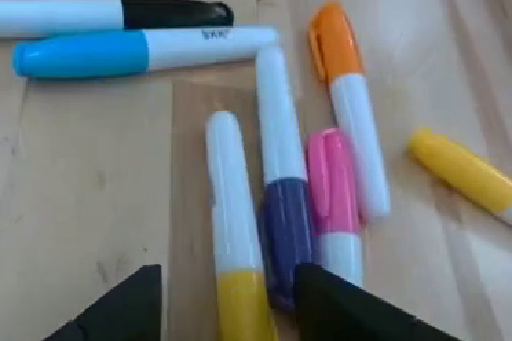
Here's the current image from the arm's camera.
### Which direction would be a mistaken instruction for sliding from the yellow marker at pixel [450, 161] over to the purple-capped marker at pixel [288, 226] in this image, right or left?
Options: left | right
right

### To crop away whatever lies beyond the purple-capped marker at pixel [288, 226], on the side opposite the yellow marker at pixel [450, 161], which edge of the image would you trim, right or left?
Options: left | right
left

